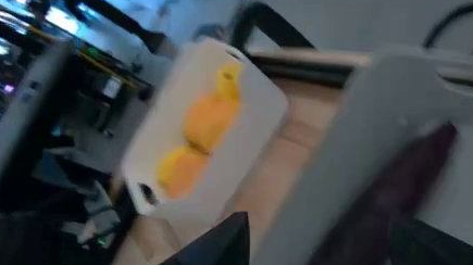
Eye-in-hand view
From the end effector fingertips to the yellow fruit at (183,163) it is 325 millimetres.
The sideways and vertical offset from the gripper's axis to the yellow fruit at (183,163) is 132 millimetres to the left and 85 millimetres down.
